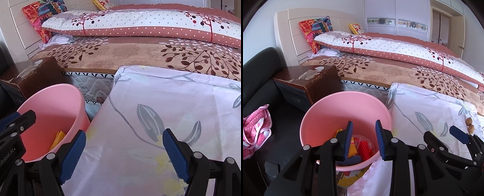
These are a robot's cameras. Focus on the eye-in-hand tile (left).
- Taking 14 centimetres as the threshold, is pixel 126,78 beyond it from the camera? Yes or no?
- yes
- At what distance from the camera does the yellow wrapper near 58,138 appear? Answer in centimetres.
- Roughly 35.4 centimetres.
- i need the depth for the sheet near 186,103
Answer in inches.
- Depth: 9.1 inches.
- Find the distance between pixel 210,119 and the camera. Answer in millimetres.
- Close to 190 millimetres.
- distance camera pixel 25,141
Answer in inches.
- Pixel 25,141 sits about 9.7 inches away.
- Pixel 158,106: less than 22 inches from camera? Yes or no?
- yes
